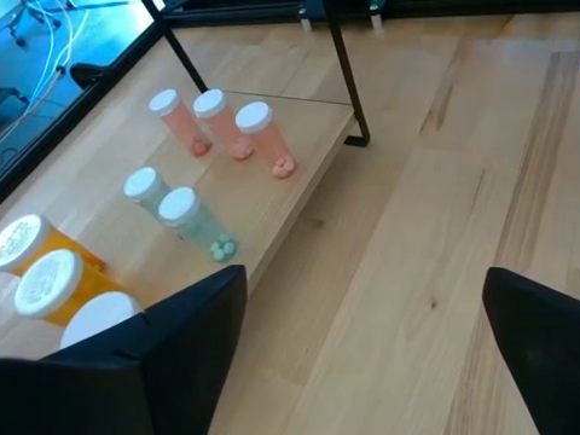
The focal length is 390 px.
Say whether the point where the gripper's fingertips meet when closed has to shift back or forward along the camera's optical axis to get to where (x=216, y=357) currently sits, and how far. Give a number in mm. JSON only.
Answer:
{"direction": "back", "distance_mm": 19}

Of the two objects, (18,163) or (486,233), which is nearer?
(486,233)

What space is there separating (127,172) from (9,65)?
4.055 m

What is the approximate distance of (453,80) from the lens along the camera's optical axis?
1.262 ft

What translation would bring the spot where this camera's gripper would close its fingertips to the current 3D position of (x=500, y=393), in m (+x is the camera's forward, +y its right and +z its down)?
(0.112, 0.105, 0.085)

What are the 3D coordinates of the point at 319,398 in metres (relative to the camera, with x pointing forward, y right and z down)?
(0.260, 0.020, 0.121)

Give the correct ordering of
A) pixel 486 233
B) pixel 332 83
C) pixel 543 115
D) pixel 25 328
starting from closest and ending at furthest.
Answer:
1. pixel 486 233
2. pixel 543 115
3. pixel 25 328
4. pixel 332 83

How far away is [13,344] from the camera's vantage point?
0.333 meters

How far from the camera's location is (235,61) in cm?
56.7

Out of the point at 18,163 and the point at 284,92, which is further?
the point at 18,163

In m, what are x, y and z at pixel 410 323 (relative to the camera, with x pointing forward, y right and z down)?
(0.264, 0.084, 0.074)

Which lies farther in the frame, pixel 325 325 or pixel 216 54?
pixel 216 54

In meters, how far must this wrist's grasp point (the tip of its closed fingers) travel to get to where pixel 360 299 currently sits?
0.189

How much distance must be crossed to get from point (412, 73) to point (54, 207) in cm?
46.1

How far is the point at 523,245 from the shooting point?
26.4cm

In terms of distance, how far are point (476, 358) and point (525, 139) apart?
19.2cm

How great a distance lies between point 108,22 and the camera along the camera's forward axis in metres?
3.496

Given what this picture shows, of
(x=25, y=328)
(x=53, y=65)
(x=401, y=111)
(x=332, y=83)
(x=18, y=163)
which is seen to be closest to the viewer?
(x=25, y=328)

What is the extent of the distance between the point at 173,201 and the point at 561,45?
38.9cm

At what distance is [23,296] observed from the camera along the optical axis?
0.256 meters

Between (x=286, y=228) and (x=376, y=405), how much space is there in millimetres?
139

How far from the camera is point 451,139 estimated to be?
343mm

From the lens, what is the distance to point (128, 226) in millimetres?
366

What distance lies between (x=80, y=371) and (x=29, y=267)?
28.8cm

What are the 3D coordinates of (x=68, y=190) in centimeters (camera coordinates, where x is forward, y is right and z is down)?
(52.9, -28.2, -3.5)

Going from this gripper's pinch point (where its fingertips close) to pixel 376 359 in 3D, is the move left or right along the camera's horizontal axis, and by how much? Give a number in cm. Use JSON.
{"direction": "right", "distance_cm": 3.8}

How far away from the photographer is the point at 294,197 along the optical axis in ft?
1.020
